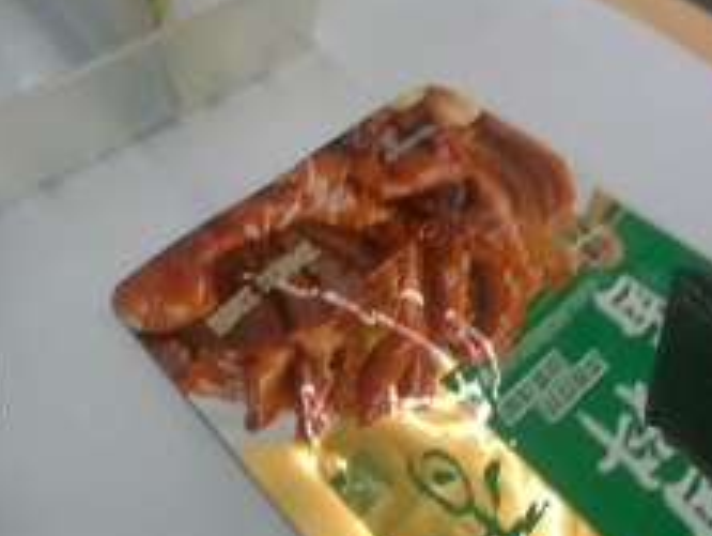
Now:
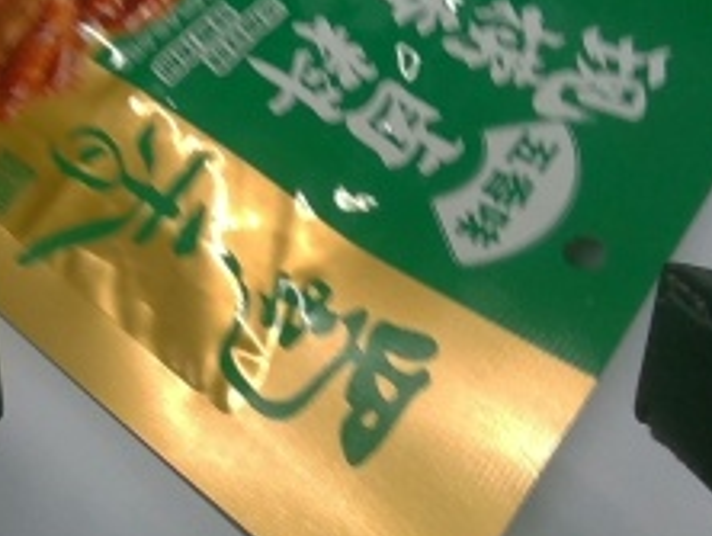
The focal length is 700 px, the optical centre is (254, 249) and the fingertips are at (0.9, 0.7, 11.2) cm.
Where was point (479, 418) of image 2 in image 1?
out of view
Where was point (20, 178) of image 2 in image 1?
[380, 483]
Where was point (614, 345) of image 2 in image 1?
out of view
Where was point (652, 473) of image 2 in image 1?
out of view
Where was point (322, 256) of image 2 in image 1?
out of view
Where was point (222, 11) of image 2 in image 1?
[552, 358]
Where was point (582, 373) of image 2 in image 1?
out of view
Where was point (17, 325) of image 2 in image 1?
out of view
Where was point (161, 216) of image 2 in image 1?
out of view
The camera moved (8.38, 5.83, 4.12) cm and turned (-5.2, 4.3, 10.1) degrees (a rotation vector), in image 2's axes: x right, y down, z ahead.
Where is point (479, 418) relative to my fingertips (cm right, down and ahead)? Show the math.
In image 1: out of view, so can't triangulate
Depth ≈ 12.7 cm
Right of the camera = (x − centre x) × depth / focal length = (479 − 254) × 12.7 / 700 = 4.1 cm
Down from the camera = (y − centre y) × depth / focal length = (418 − 249) × 12.7 / 700 = 3.1 cm
From the fingertips = (right, down, depth) − fingertips = (4.1, 3.1, 12.7) − (0.9, 0.7, 11.2) = (3.2, 2.4, 1.5) cm
Would closing now pinch that exact spot? no
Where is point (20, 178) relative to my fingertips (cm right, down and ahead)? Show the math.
In image 1: (380, 483)
Lens distortion: small
Corrected for the turn = (380, 483) rotated by (5.2, -4.3, -10.1) degrees = (356, 392)
Parallax in x = 356 − 20 = 336 px
Pixels from centre = 356 − 254 = 102 px
Depth = (focal length × move right − pixels from centre × move ahead) / parallax = (700 × 8.38 − 102 × 4.12) / 336 = (5866 − 420.24) / 336 = 5445.76 / 336 = 16.2 cm
Right of the camera = (x − centre x) × depth / focal length = (20 − 254) × 16.2 / 700 = -5.4 cm
Down from the camera = (y − centre y) × depth / focal length = (178 − 249) × 16.2 / 700 = -1.6 cm
From the fingertips = (right, down, depth) − fingertips = (-5.4, -1.6, 16.2) − (0.9, 0.7, 11.2) = (-6.3, -2.3, 5.0) cm
Would closing now pinch that exact spot? no
